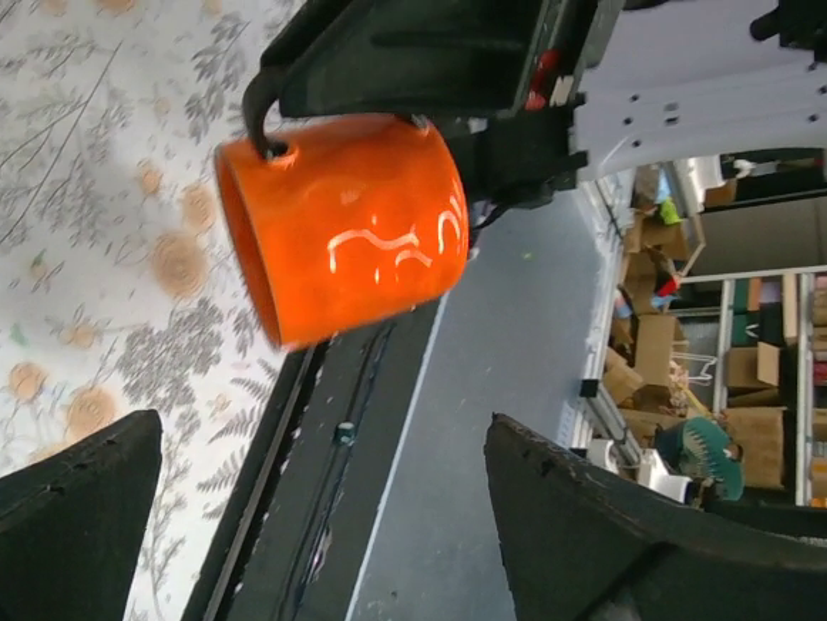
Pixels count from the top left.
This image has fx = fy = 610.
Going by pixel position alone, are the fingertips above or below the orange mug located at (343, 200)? below
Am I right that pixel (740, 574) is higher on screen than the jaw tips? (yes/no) no
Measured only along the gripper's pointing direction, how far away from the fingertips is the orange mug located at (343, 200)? 9.6 centimetres
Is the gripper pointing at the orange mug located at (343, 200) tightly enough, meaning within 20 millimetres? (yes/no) yes
